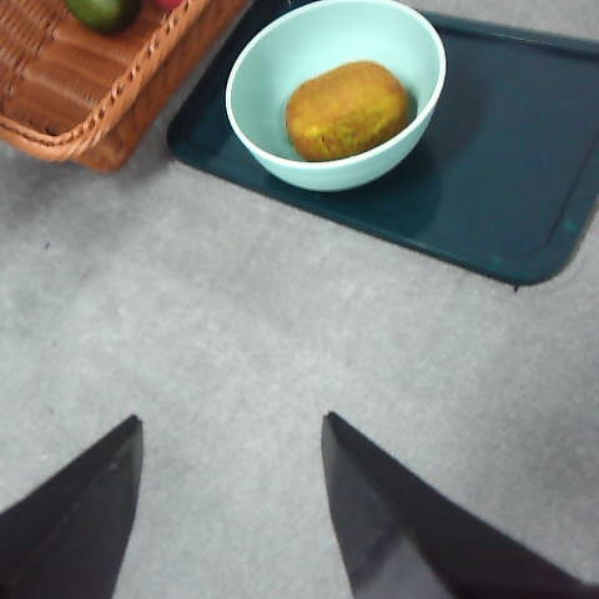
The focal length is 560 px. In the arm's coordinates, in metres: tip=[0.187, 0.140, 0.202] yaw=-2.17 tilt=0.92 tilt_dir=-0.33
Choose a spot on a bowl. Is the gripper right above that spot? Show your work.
Bowl: at (326, 34)
Where the gripper would land: (349, 530)
Gap right in the picture ≈ 0.020 m (as if seen from straight overhead; perspective puts the point's pixel left of the landing spot)
Gap up in the picture ≈ 0.276 m
Picture right, in the arm's axes = (cos(yaw), sin(yaw)) = (cos(-2.17), sin(-2.17)) = (-0.564, -0.826)
Picture up, in the arm's axes = (-sin(yaw), cos(yaw)) = (0.826, -0.564)
Move = gap right × picture right + gap up × picture up = 0.020 × (-0.564, -0.826) + 0.276 × (0.826, -0.564) = (0.217, -0.172) m
Goal = tip + move = (0.187, 0.140) + (0.217, -0.172) = (0.404, -0.032) m
Length of the move = √(0.217² + (-0.172)²) = 0.277 m
Lined up (within 0.02 m)? 0.277 ≥ 0.02, so no
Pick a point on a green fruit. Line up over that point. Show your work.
Green fruit: at (99, 19)
Where the gripper would land: (349, 530)
Gap right in the picture ≈ -0.144 m
Gap up in the picture ≈ 0.353 m
Picture right, in the arm's axes = (cos(yaw), sin(yaw)) = (cos(-2.17), sin(-2.17)) = (-0.564, -0.826)
Picture up, in the arm's axes = (-sin(yaw), cos(yaw)) = (0.826, -0.564)
Move = gap right × picture right + gap up × picture up = -0.144 × (-0.564, -0.826) + 0.353 × (0.826, -0.564) = (0.373, -0.080) m
Goal = tip + move = (0.187, 0.140) + (0.373, -0.080) = (0.560, 0.060) m
Length of the move = √(0.373² + (-0.080)²) = 0.381 m
Lined up before moving (within 0.02 m)? 0.381 ≥ 0.02, so no
